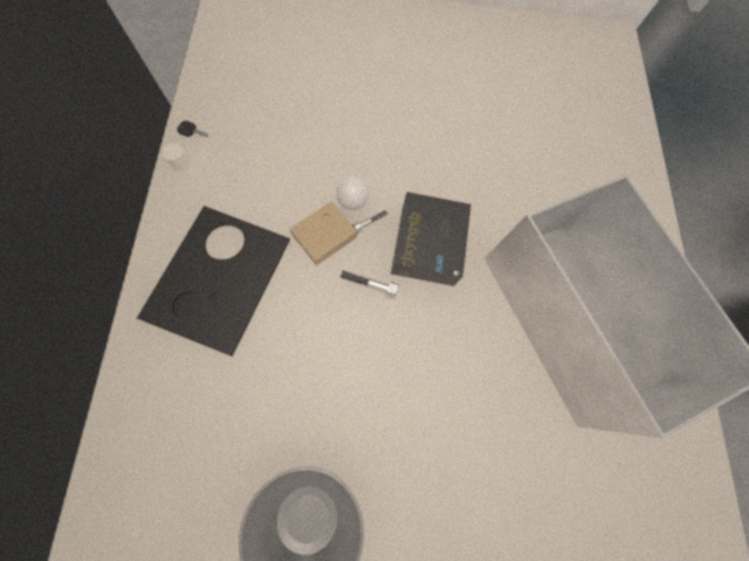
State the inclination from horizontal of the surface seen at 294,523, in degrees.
0°
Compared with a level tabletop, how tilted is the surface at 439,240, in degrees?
0°
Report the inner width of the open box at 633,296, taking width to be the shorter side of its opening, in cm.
12.1 centimetres
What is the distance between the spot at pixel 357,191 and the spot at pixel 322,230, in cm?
6.6 centimetres
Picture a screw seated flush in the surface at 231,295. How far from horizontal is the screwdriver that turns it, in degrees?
90°
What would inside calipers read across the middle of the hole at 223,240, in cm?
4.9 centimetres
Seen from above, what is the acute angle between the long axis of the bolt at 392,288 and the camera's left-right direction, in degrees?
18°
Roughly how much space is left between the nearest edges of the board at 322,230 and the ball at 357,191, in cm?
0.6 centimetres
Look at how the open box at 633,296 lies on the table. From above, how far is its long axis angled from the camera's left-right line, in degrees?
66°
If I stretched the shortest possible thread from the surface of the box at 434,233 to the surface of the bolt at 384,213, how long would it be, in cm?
1.7 centimetres
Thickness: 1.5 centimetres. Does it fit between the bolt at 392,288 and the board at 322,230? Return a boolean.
true
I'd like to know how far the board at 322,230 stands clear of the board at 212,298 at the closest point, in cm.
0.5 centimetres
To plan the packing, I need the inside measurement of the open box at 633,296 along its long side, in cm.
22.2 centimetres
